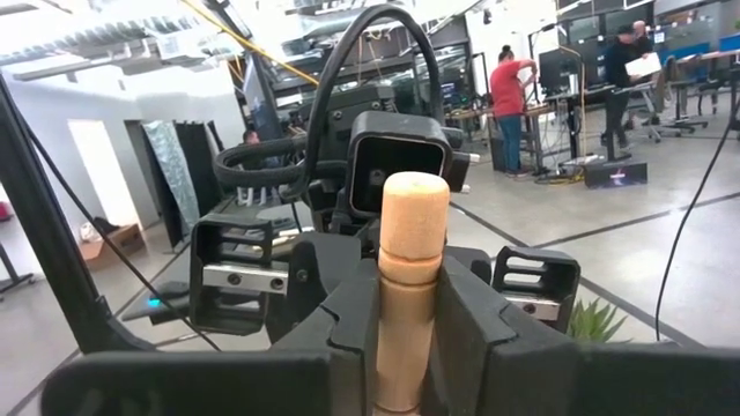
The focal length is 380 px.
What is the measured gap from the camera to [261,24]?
5.16m

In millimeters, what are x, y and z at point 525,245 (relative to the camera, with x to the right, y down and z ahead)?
(1290, 291, 3035)

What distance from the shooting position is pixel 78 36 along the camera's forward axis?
425.4 centimetres

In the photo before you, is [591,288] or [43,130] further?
[43,130]

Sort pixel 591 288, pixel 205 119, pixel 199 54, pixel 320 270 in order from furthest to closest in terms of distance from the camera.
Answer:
pixel 205 119 → pixel 199 54 → pixel 591 288 → pixel 320 270

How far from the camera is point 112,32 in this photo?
428.9 cm

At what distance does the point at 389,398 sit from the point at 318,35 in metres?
6.29

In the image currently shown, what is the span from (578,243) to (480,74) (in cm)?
416.8

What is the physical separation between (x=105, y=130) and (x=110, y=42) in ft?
4.59

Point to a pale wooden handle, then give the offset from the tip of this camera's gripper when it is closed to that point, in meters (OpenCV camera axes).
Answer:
(412, 277), offset (0.001, -0.002, -0.016)

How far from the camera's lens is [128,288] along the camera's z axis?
3.94 metres

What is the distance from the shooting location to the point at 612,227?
2985 mm

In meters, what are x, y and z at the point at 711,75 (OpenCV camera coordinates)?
(4.896, -1.904, 5.274)

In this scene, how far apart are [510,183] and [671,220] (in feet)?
6.61

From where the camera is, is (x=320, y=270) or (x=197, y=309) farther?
(x=197, y=309)

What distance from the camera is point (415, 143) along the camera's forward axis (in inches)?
7.06

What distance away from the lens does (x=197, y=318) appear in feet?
0.61

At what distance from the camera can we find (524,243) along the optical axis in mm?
3063
